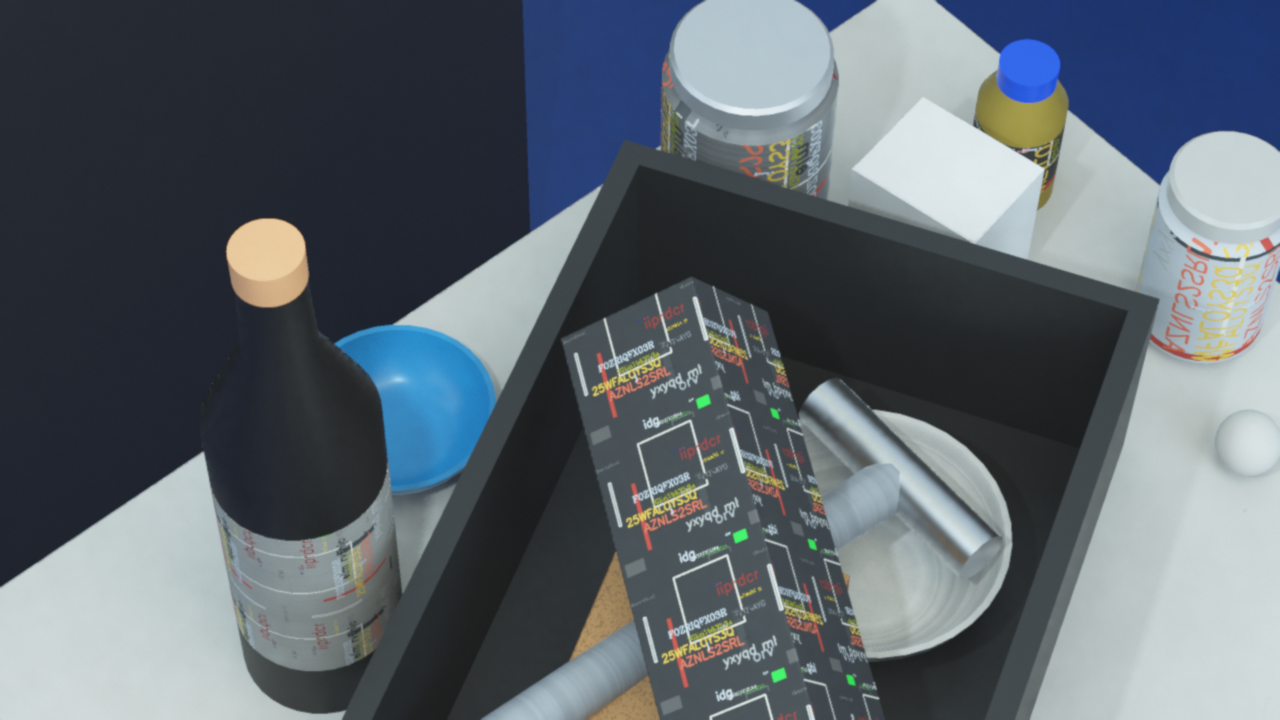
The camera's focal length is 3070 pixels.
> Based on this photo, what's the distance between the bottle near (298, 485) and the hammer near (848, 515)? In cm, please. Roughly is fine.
27 cm
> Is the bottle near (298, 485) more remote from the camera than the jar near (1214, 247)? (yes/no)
no
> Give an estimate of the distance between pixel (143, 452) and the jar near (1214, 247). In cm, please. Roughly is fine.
93 cm
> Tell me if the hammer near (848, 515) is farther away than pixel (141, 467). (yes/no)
no
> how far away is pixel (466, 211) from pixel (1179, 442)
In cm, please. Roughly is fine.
84 cm
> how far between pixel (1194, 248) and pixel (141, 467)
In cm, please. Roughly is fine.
94 cm
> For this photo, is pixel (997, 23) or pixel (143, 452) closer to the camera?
pixel (143, 452)
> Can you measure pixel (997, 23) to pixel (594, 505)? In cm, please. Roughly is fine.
120 cm
